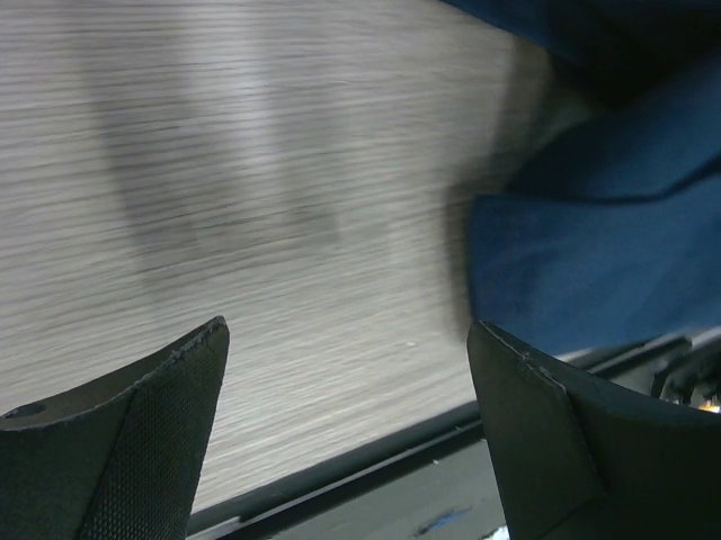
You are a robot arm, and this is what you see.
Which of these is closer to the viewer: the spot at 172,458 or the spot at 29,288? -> the spot at 172,458
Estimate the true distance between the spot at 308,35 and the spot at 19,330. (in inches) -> roughly 5.4 in
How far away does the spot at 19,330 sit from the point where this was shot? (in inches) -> roughly 5.7 in
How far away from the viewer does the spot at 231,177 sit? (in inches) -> roughly 6.1 in
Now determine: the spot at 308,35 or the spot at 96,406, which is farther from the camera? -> the spot at 308,35
